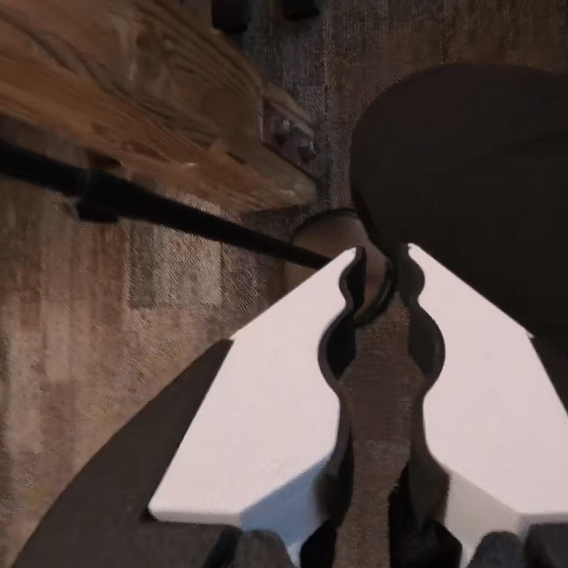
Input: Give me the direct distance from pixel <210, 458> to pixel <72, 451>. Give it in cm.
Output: 130.0
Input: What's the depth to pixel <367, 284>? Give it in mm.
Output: 866
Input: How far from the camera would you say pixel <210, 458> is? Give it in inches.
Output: 2.9
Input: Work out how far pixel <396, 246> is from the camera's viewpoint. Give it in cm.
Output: 16.2
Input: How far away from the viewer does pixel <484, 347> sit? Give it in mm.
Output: 85
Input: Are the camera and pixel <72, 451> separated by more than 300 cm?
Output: No.
